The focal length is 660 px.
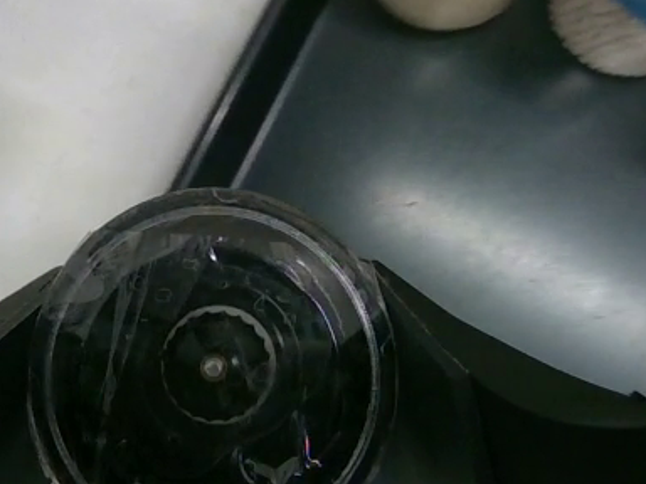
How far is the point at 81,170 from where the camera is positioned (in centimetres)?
24.7

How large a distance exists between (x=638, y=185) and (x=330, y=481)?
0.633ft

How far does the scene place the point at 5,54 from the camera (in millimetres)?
250

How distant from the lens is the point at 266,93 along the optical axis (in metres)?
0.24

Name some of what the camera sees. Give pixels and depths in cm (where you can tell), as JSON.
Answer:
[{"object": "tray", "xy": [490, 172], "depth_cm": 25.2}, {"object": "clear-topped jar", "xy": [212, 365]}]

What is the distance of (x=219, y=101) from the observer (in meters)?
0.23

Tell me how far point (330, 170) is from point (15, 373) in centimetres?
16.4

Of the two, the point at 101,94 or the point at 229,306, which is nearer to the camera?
the point at 229,306

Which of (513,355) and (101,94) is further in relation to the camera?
(101,94)

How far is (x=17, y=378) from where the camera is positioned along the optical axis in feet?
0.33

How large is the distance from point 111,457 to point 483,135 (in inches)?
7.49

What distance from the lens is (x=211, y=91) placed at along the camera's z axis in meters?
0.25

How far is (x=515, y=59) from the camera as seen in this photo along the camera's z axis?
0.841ft

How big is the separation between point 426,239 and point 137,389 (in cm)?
15.9

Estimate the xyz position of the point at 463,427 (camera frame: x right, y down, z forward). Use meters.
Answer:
(0.016, 0.022, 0.082)

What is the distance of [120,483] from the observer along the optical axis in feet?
0.34

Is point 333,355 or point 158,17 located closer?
point 333,355

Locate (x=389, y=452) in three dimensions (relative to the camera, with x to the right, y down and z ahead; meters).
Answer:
(0.011, 0.037, 0.122)
